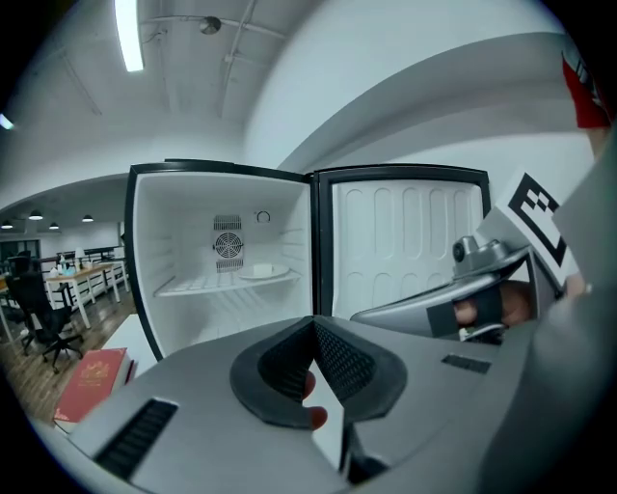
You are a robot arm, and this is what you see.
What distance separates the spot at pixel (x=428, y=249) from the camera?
26.0 centimeters

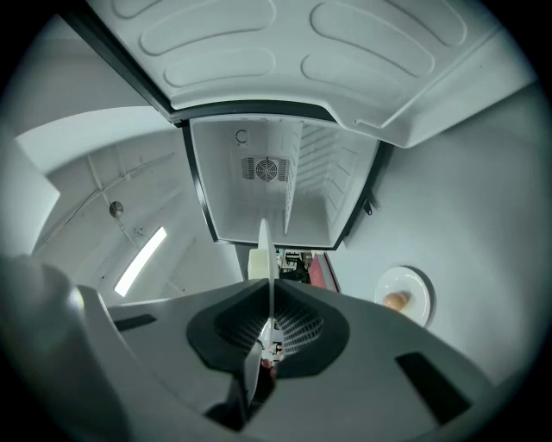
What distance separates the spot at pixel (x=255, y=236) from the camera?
46.1 centimeters

